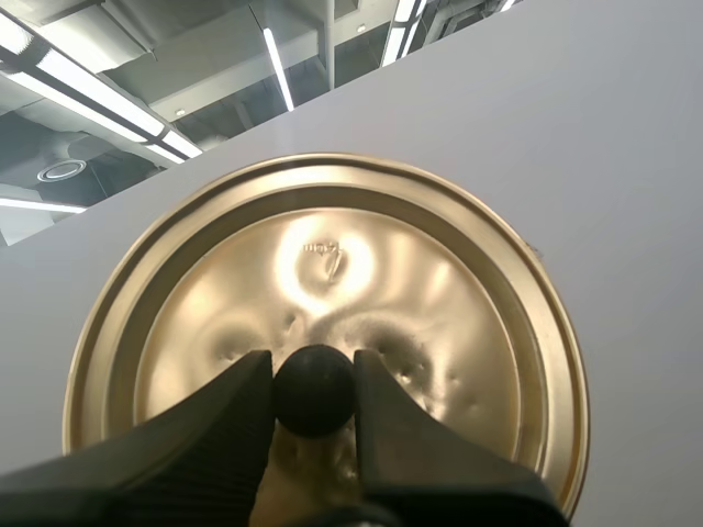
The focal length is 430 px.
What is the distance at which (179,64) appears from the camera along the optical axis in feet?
1.40

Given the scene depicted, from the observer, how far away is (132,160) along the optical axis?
487mm

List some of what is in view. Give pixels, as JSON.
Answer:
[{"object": "golden lid", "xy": [330, 318]}]

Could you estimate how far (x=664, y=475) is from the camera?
5.95 inches

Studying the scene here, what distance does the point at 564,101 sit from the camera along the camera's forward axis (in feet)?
0.62

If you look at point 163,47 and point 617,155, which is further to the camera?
point 163,47

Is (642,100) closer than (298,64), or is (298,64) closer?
(642,100)

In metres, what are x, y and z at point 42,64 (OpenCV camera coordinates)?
(-0.303, -0.190, 0.404)

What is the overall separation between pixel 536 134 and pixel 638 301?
81 millimetres

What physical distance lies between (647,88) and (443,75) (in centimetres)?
9.2

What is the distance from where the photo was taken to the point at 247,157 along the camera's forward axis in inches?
7.04

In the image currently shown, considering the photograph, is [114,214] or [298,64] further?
[298,64]

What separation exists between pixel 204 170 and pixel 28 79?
37.0 centimetres

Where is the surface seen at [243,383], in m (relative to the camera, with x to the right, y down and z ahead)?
(-0.028, 0.029, 0.103)

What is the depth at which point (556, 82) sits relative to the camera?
0.19 m

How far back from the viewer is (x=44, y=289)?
6.69 inches

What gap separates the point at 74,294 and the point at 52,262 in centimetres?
1.7

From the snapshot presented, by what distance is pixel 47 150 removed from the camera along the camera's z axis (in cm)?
45.9
